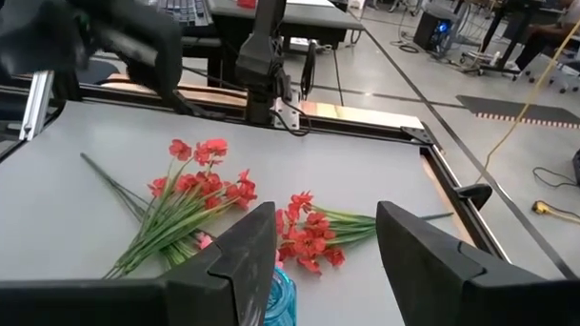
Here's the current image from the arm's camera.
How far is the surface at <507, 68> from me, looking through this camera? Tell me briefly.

It's about 14.8 ft away.

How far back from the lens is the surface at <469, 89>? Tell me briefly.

I'd estimate 12.5 ft.

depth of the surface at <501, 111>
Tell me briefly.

It's roughly 11.2 ft from the lens.

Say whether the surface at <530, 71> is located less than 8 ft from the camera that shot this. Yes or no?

No.

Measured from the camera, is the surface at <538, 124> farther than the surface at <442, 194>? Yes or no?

Yes.

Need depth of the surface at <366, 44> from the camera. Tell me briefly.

Looks like 15.3 ft.

